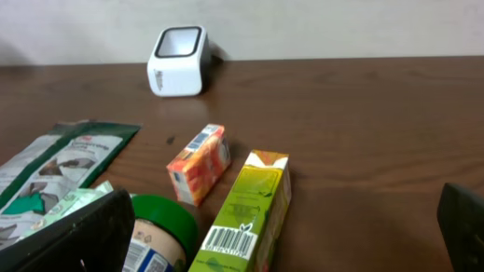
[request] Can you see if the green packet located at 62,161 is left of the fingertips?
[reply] Yep
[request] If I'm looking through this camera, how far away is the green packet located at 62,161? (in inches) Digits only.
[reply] 14.0
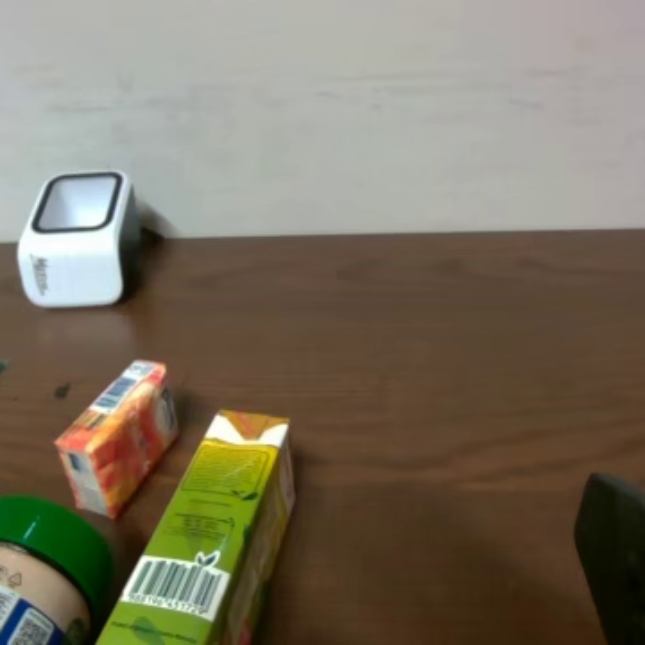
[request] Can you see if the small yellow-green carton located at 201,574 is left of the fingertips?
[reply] Yep
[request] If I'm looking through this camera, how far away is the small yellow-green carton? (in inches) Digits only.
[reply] 8.3
